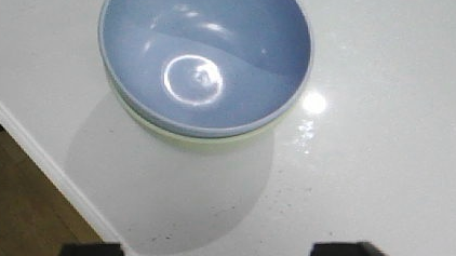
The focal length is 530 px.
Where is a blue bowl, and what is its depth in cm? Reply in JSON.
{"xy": [204, 39], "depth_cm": 38.8}
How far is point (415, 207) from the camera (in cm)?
36.2
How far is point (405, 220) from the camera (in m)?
0.36
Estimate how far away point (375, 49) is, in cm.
42.2
